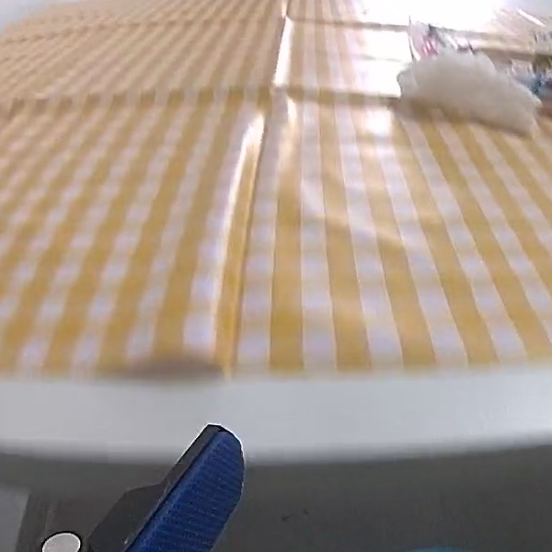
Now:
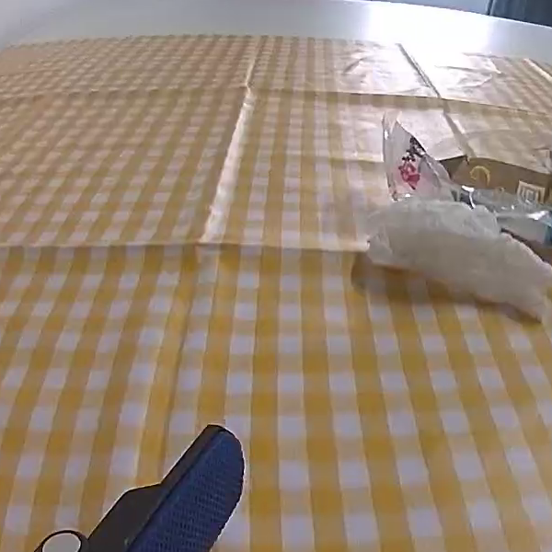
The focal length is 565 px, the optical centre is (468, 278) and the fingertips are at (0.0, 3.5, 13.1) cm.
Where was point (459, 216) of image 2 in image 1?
[466, 59]
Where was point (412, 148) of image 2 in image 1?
[430, 32]
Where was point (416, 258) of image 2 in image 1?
[434, 87]
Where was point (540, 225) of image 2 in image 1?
[528, 79]
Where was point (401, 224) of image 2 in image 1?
[424, 67]
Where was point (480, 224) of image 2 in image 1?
[482, 64]
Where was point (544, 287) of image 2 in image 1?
[532, 110]
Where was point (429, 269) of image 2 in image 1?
[444, 95]
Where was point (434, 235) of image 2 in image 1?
[448, 69]
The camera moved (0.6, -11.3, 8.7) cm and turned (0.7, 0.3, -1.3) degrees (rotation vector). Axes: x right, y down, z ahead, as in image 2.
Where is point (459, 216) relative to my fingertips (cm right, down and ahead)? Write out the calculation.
Same point in image 1: (466, 59)
Lens distortion: too large to triangulate
Estimated depth: about 27.9 cm
Right of the camera = (x - centre x) * depth / focal length = (459 - 468) * 27.9 / 565 = -0.4 cm
Down from the camera = (y - centre y) * depth / focal length = (216 - 278) * 27.9 / 565 = -3.1 cm
Offset = (right, down, depth) - fingertips = (-0.4, -3.1, 27.9) - (0.0, 3.5, 13.1) = (-0.4, -6.6, 14.8) cm
Between the fingers? no
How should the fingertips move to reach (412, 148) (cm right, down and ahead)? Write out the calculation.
Same point in image 1: (430, 32)
Lens distortion: too large to triangulate
Estimated depth: about 32.9 cm
Right of the camera = (x - centre x) * depth / focal length = (412 - 468) * 32.9 / 565 = -3.3 cm
Down from the camera = (y - centre y) * depth / focal length = (148 - 278) * 32.9 / 565 = -7.6 cm
Offset = (right, down, depth) - fingertips = (-3.3, -7.6, 32.9) - (0.0, 3.5, 13.1) = (-3.3, -11.1, 19.8) cm
Between the fingers? no
